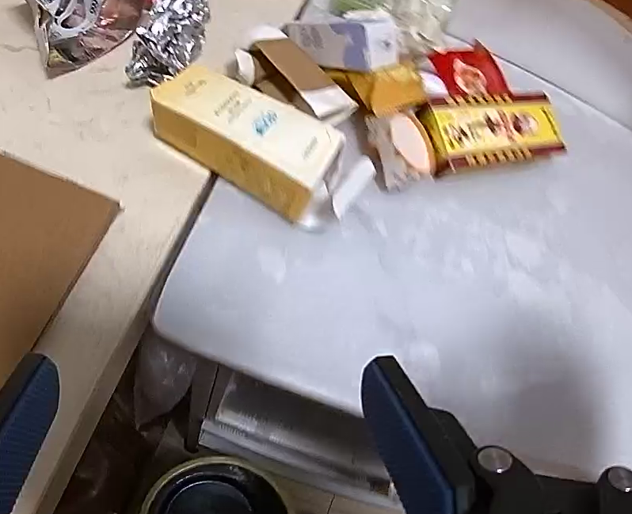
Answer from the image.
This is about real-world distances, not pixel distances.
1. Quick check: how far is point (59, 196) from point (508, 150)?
The segment joining point (59, 196) and point (508, 150) has a length of 13.3 inches.
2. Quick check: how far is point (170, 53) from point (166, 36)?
The segment joining point (170, 53) and point (166, 36) has a length of 0.7 inches.
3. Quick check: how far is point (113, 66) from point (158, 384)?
The segment joining point (113, 66) and point (158, 384) has a length of 10.2 inches.
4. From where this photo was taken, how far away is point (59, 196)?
Point (59, 196) appears at a camera distance of 10.9 inches.
